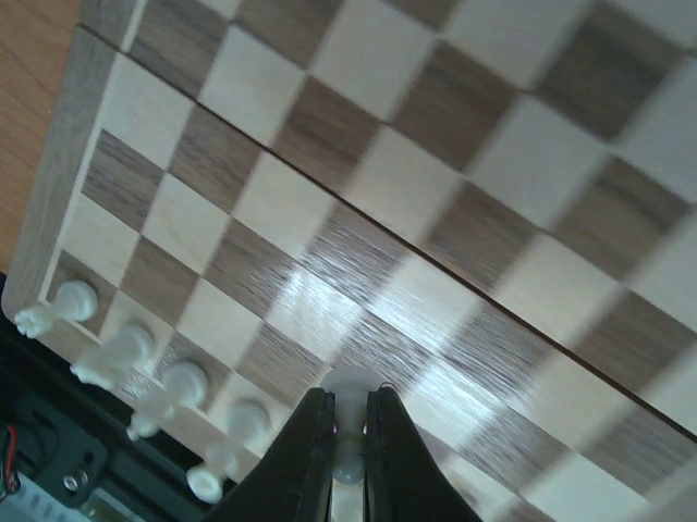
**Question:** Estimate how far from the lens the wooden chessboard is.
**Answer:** approximately 13.7 cm

